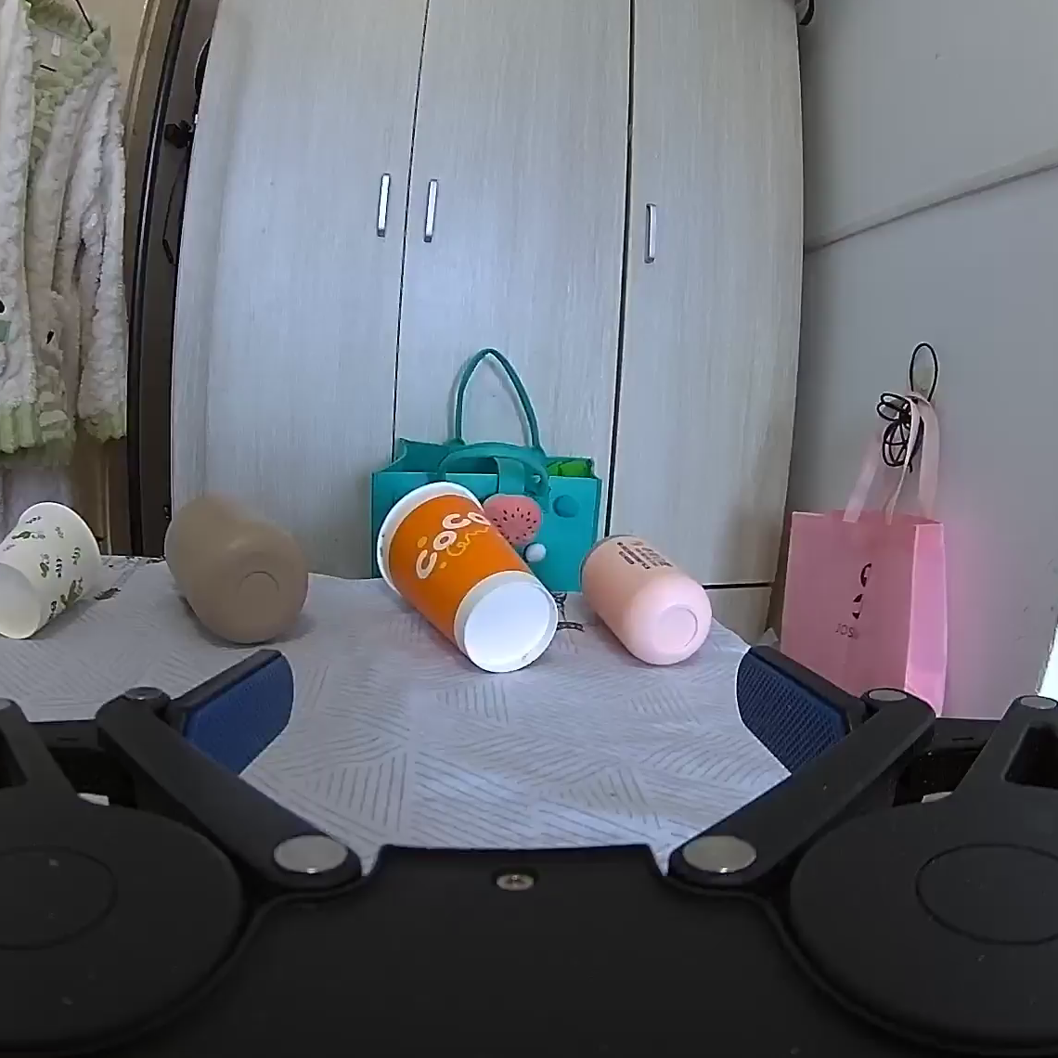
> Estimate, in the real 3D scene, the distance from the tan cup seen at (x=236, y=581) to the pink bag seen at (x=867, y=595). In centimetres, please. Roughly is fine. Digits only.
81
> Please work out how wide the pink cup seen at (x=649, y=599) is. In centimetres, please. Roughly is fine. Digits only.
6
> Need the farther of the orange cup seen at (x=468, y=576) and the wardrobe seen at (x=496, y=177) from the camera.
wardrobe
